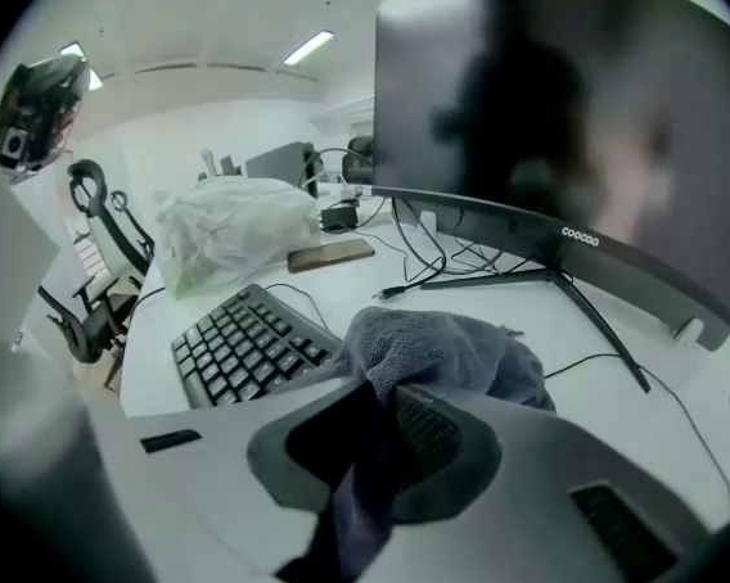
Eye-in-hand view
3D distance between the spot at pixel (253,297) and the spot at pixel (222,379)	4 in
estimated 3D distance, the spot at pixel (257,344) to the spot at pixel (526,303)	13 in
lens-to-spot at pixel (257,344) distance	7 in
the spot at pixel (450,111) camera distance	7 in
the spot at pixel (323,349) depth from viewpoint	6 in
